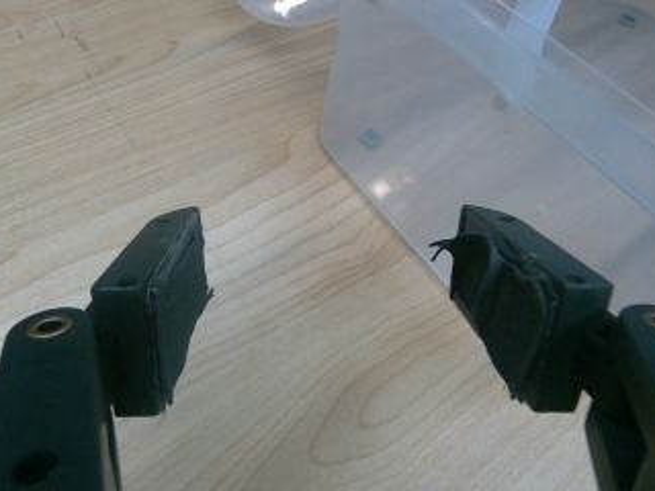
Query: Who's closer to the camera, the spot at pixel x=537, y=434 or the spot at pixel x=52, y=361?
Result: It's the spot at pixel x=52, y=361.
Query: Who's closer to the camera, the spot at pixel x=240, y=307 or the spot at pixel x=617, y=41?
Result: It's the spot at pixel x=240, y=307.
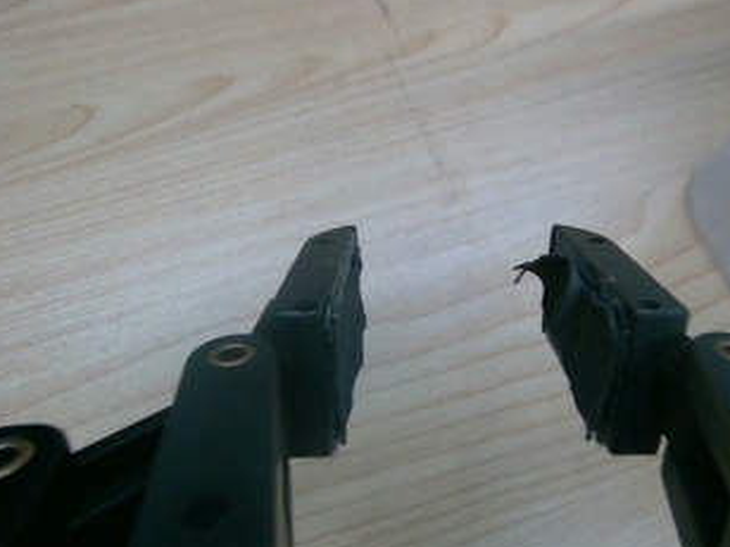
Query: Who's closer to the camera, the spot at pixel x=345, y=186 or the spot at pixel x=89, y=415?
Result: It's the spot at pixel x=89, y=415.
